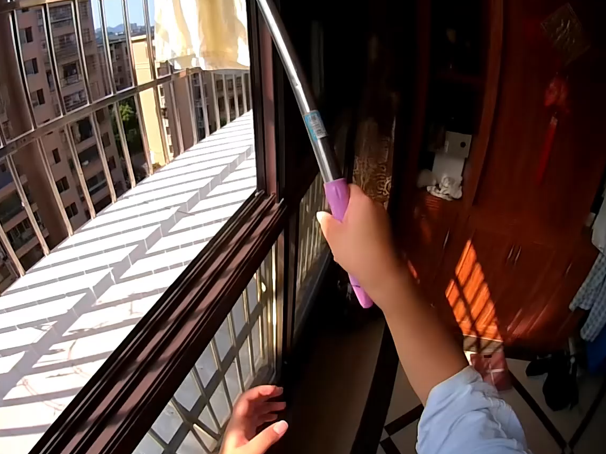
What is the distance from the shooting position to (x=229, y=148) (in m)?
1.325

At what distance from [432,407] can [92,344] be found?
0.607 metres

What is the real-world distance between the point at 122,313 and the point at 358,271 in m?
0.549

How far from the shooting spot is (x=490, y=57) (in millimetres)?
968

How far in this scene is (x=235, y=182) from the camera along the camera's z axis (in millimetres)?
1092

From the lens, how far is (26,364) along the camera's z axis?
0.437m

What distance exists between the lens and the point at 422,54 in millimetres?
1038

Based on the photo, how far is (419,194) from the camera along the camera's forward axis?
4.623 ft

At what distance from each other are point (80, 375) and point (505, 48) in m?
1.581

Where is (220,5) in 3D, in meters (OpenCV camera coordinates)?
(-0.182, -0.555, 0.655)

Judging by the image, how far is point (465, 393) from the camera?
0.933 ft

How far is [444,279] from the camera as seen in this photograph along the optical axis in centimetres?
160.3

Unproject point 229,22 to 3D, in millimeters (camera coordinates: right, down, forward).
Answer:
(-164, -510, 681)

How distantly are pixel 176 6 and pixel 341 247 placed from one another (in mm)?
836

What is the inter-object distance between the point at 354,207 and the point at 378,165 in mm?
957

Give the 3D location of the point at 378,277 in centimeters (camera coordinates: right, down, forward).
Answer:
(7.2, 4.7, 30.0)

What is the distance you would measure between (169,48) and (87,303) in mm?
753

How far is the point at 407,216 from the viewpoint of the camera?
143.5 centimetres
